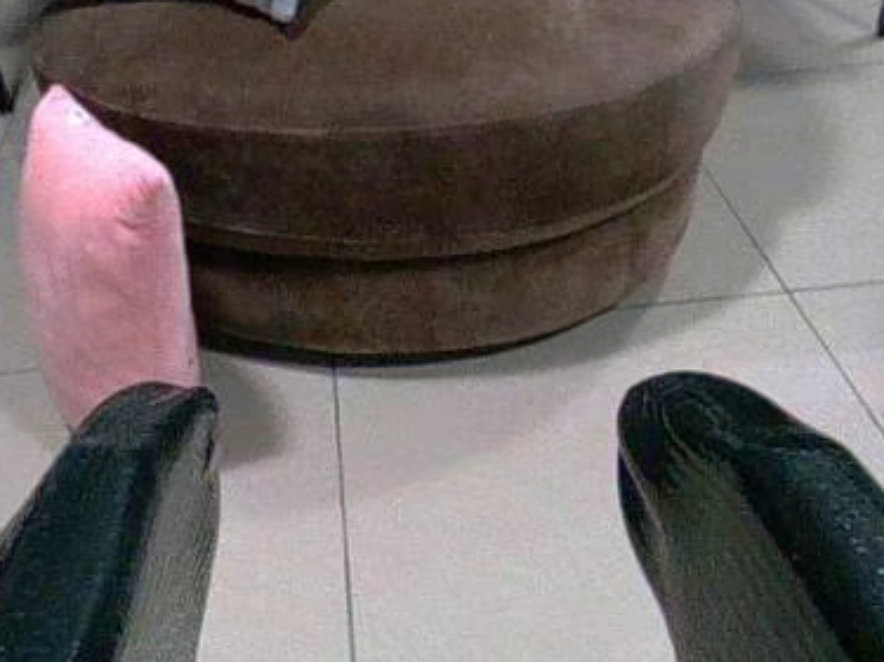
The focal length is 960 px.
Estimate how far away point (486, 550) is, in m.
0.897
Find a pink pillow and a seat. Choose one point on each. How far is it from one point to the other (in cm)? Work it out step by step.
Pink pillow: pixel (100, 213), depth ≈ 82.3 cm
Seat: pixel (446, 163), depth ≈ 88.2 cm
Offset across the image ≈ 30.8 cm
Depth offset = 88.2 - 82.3 = 5.9 cm
Total distance = sqrt(offset across the image^2 + depth offset^2) = sqrt(30.8^2 + 5.9^2) = 31.4 cm
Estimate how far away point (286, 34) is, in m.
0.911
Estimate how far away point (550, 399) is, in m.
1.033
